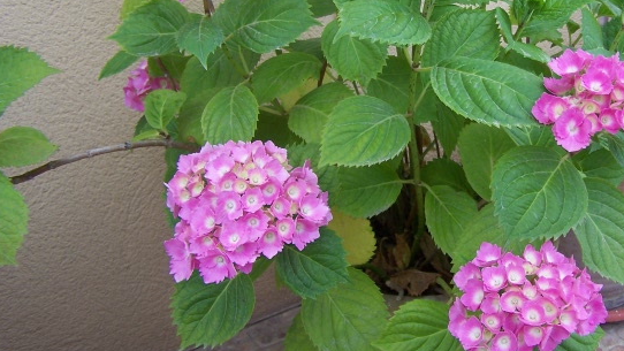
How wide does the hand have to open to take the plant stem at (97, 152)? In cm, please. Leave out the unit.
0.6

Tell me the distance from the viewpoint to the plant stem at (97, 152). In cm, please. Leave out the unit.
75.3

